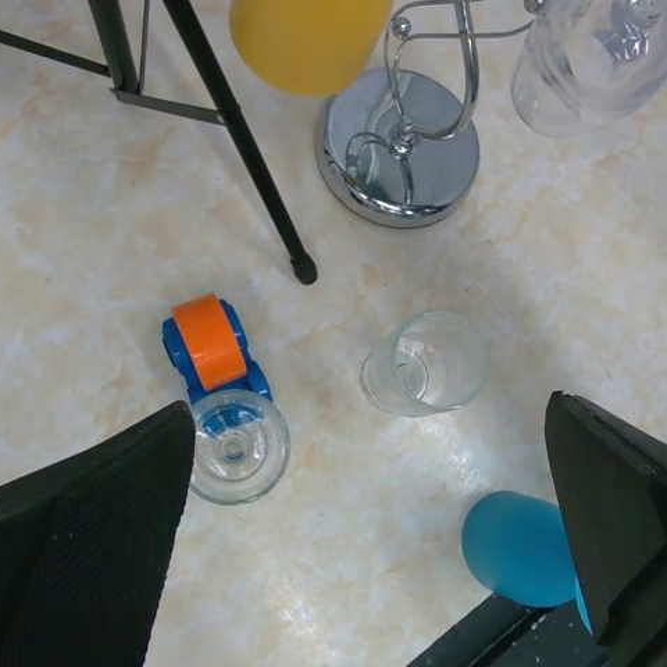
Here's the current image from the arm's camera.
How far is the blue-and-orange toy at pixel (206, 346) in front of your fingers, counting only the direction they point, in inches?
6.6 in

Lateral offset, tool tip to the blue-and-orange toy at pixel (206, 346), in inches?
4.5 in to the left

